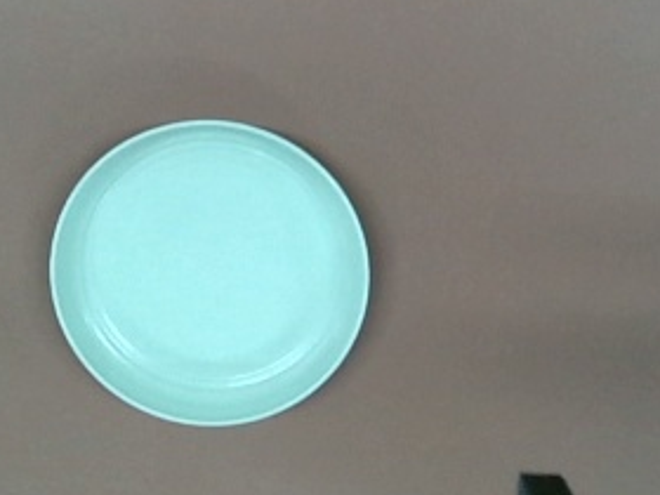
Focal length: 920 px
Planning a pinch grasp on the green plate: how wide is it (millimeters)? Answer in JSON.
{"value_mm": 200}
